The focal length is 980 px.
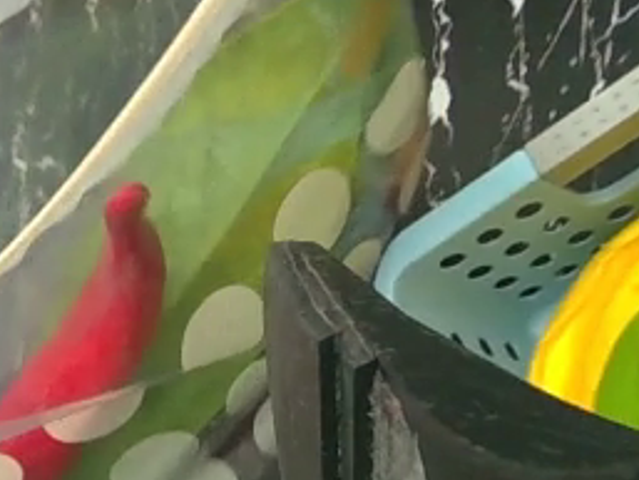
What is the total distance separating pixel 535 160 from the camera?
0.297 m

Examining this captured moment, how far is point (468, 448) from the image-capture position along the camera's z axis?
0.244 ft

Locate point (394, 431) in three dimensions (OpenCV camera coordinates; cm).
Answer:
(0.6, 1.6, 8.9)

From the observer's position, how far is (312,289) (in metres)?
0.124

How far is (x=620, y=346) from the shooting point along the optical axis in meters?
0.270

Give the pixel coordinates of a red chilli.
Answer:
(88, 317)

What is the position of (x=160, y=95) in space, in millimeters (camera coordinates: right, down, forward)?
(-32, -29, 194)

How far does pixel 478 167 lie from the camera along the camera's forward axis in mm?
405

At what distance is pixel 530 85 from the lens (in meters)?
0.397

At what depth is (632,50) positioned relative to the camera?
0.373m

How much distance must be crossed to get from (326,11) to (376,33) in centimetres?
2.5

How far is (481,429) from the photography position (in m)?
0.082
